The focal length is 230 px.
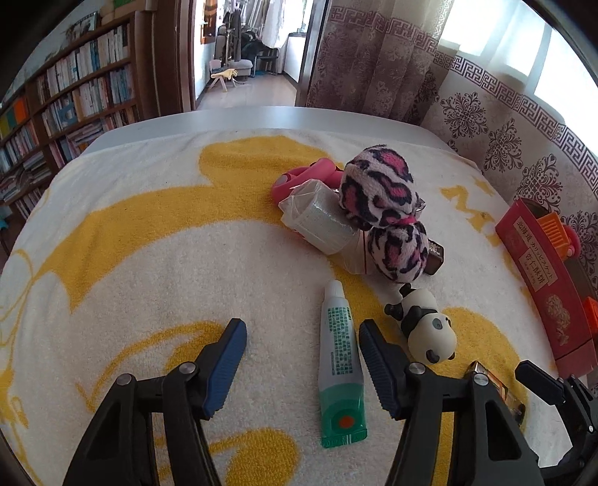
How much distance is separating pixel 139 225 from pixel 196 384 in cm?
15.2

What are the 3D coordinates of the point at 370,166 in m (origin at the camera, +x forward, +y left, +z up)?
(0.107, -0.035, 0.050)

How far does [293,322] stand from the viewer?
0.13m

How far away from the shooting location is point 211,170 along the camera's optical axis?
0.21m

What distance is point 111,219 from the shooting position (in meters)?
0.15

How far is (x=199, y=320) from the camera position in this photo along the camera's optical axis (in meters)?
0.12

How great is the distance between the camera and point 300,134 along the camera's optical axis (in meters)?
0.28

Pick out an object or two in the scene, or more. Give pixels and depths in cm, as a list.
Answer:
- green-and-white tube (340,359): 10.8 cm

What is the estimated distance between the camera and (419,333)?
0.364 ft

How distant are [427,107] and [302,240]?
582 mm

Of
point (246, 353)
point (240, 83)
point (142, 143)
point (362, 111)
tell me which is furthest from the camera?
point (240, 83)

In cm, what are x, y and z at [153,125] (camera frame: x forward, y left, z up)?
(29.3, 26.8, 24.7)

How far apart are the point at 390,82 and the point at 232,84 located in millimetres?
3283

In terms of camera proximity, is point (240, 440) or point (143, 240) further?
point (143, 240)

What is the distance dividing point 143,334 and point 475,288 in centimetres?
25.6

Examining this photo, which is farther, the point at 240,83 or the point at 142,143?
the point at 240,83

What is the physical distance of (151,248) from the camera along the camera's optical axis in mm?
145

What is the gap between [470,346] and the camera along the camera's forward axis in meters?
0.13
